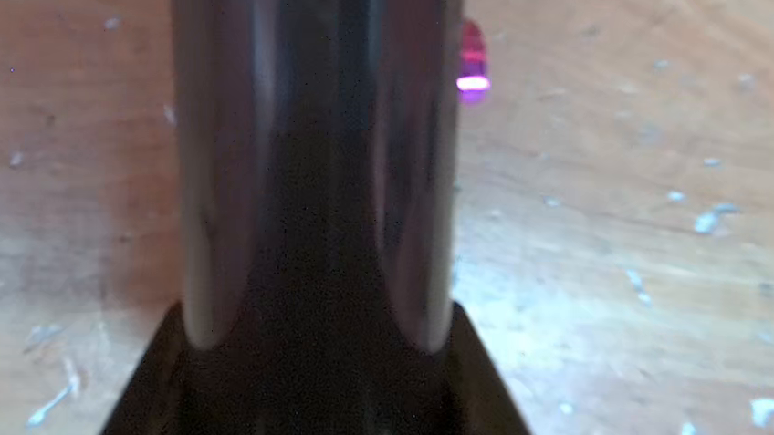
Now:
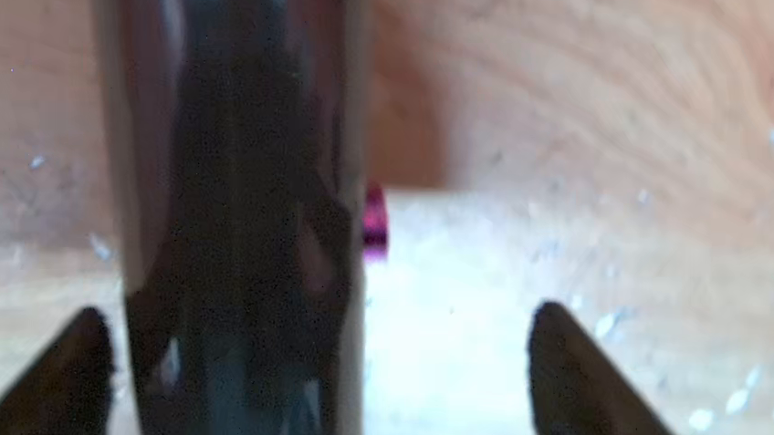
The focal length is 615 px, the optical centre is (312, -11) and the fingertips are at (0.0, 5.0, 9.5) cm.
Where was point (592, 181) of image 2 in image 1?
[693, 60]
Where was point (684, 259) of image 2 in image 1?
out of view
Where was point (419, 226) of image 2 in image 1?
[512, 105]
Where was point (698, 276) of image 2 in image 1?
out of view
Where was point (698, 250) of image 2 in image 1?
out of view
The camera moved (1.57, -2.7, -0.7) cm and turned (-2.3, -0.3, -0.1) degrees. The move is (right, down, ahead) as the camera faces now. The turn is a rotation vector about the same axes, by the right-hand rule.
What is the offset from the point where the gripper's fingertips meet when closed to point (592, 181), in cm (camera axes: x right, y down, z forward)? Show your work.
Same point in image 1: (693, 60)
Lens distortion: small
Without the rotation = (693, 60) rotated by (2.3, 0.3, 0.1) degrees = (696, 36)
Shift in y = 36 - 181 = -145 px
Pixels from centre = 36 - (-11) = 47 px
Depth = (focal length * move down - pixels from centre * move ahead) / shift = (615 * (-2.7) - 47 * (-0.7)) / (-145) = (-1660.5 - (-32.9)) / (-145) = -1627.6 / (-145) = 11.2 cm
Right of the camera ~ 5.1 cm
Down from the camera ~ 3.3 cm
Offset = (right, down, depth) - fingertips = (5.1, 3.3, 11.2) - (0.0, 5.0, 9.5) = (5.1, -1.7, 1.7) cm
Between the fingers? no
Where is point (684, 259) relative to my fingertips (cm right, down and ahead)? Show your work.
Same point in image 1: out of view, so can't triangulate
Depth ~ 12.4 cm
Right of the camera ~ 7.5 cm
Down from the camera ~ 5.1 cm
Offset = (right, down, depth) - fingertips = (7.5, 5.1, 12.4) - (0.0, 5.0, 9.5) = (7.5, 0.1, 2.9) cm
Between the fingers? no
